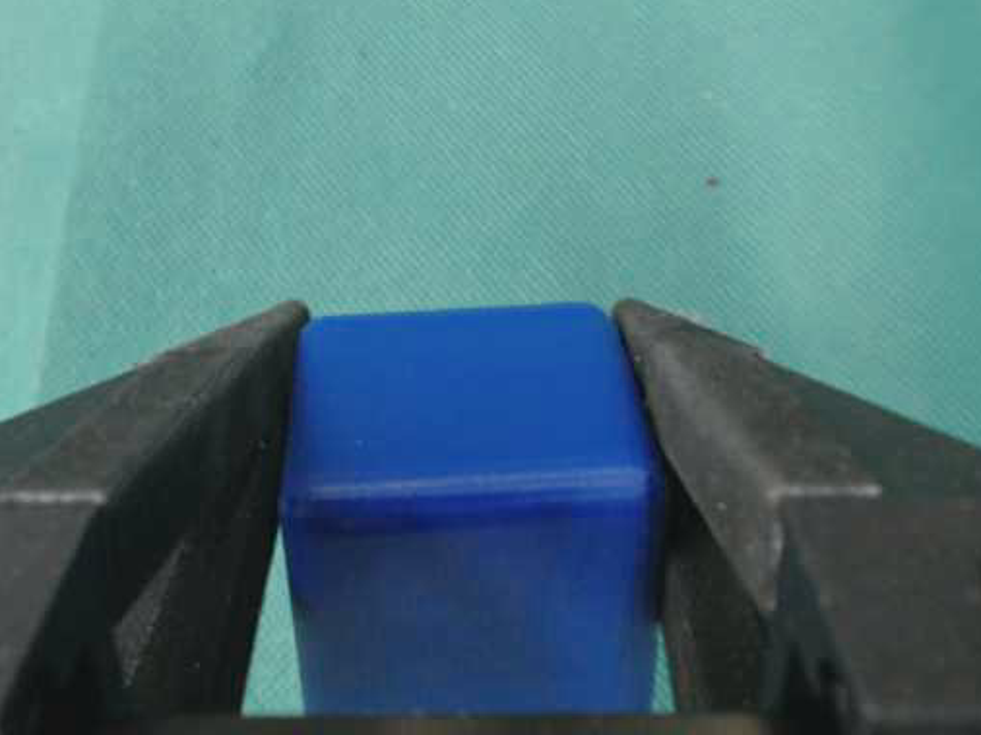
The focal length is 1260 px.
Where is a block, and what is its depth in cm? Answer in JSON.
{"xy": [468, 476], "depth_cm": 11.8}
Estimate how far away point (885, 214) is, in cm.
22.4
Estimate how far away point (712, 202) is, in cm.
22.6
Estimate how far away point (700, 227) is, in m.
0.225
